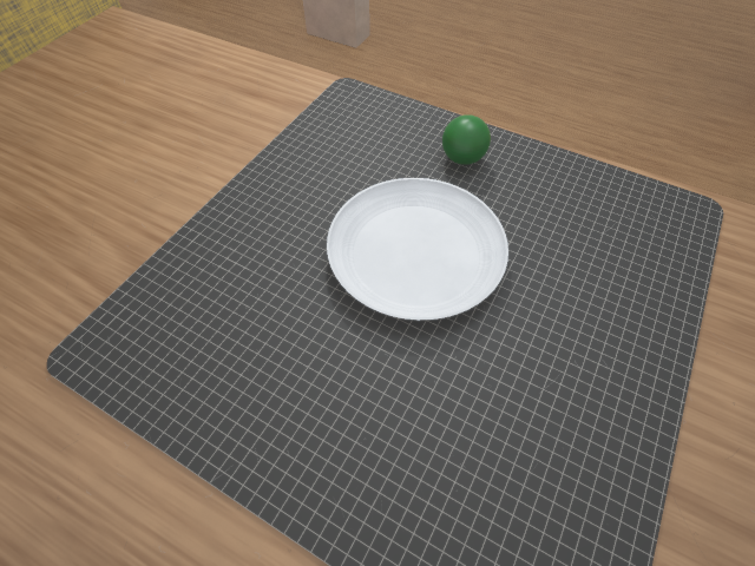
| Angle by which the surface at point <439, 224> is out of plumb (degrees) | 90 |
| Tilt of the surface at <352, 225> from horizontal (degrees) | 31 |
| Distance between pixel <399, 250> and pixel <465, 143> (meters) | 0.123 |
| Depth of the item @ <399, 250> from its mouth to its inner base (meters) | 0.015 |
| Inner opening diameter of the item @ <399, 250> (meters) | 0.147 |
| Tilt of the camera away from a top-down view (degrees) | 34 |
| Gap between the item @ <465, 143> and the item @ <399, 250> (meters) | 0.034 |
